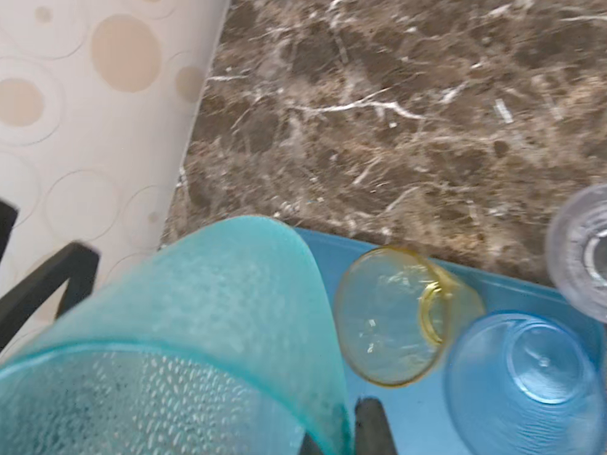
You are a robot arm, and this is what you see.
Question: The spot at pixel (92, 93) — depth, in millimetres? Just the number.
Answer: 626

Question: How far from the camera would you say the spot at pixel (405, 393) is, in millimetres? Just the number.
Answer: 402

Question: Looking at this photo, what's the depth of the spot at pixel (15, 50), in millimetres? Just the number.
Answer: 550

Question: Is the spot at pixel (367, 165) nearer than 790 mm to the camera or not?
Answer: yep

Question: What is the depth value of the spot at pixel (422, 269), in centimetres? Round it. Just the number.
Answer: 27

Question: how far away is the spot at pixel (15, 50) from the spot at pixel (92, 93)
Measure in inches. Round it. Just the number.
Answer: 4

